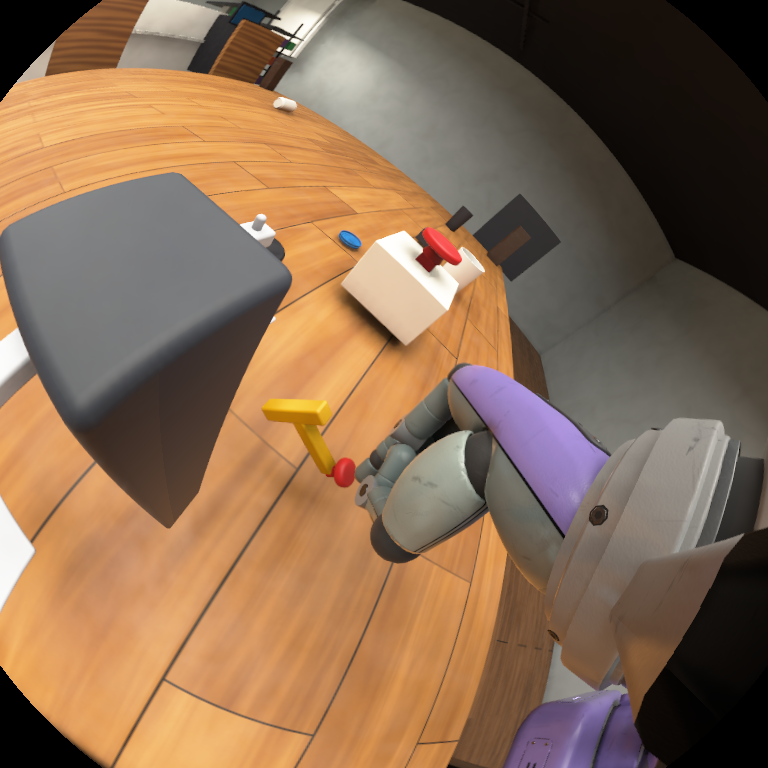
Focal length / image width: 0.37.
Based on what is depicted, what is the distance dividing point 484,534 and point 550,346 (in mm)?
5226

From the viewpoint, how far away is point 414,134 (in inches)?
129.49

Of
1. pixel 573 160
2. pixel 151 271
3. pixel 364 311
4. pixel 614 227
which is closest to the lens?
pixel 151 271

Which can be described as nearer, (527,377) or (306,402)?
(306,402)

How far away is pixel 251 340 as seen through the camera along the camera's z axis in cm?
3.3

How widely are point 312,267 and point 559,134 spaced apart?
4928 millimetres

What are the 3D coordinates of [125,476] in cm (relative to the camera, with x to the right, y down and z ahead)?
(-2.8, 1.0, 2.1)

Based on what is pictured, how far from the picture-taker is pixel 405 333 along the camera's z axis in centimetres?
36.8

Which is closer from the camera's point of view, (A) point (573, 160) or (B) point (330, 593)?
(B) point (330, 593)

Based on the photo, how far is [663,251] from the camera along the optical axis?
2.743 metres

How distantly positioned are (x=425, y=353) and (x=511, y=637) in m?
1.899

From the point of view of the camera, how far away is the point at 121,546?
0.106 metres

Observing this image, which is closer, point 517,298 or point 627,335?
point 627,335

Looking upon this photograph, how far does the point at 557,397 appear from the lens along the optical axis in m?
3.628

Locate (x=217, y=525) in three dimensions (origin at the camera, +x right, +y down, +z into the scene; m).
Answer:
(-0.116, 0.099, 0.160)

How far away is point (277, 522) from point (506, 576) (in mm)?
1847

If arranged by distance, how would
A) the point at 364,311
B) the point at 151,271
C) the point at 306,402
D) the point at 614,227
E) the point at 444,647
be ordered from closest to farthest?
the point at 151,271 < the point at 306,402 < the point at 444,647 < the point at 364,311 < the point at 614,227

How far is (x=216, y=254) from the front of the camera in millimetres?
23

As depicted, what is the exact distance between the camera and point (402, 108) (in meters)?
3.042

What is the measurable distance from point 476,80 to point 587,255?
10.824ft

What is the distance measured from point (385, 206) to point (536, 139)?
428.5 centimetres

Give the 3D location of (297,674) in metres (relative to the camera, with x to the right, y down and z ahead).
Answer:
(-0.063, 0.211, 0.125)

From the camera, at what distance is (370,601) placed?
19.5cm
